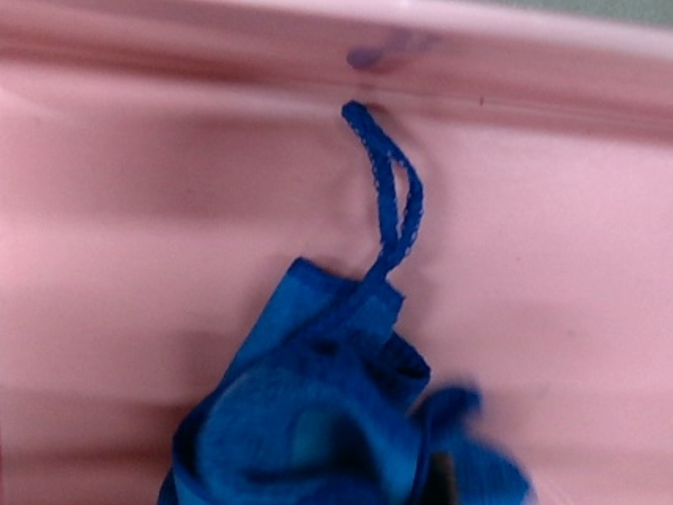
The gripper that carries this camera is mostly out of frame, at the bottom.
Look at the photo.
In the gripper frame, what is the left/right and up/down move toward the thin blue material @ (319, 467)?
12mm to the left, then 9mm up
